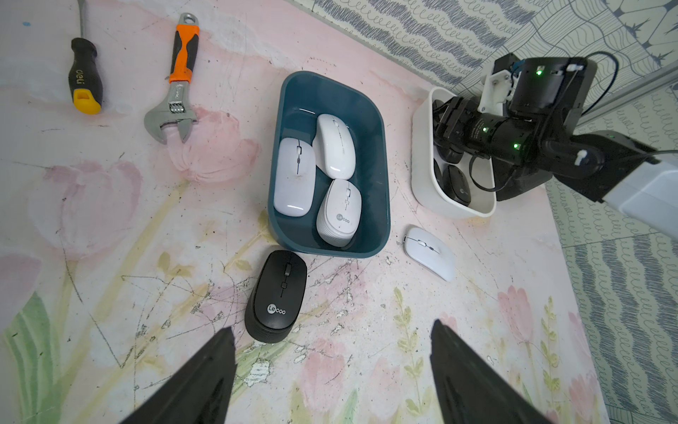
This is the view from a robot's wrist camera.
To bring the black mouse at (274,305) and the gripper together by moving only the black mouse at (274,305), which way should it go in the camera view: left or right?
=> Right.
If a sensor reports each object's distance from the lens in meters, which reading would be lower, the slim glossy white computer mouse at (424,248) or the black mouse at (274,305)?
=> The black mouse.
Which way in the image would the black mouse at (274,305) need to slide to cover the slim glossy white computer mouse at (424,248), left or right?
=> Right.
